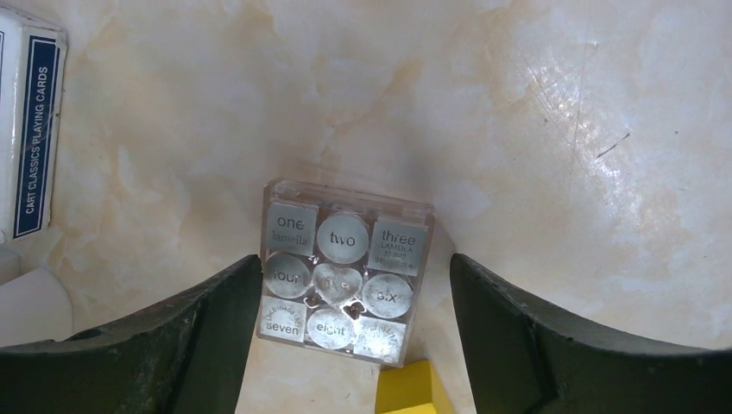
Which is more close to camera, the spot at 103,38 or the spot at 159,382? spot at 159,382
The spot at 696,319 and the spot at 252,352: distance, in cm? No need to be exact. Just the number. 19
which one is more distant the spot at 47,370 or the spot at 252,352 spot at 252,352
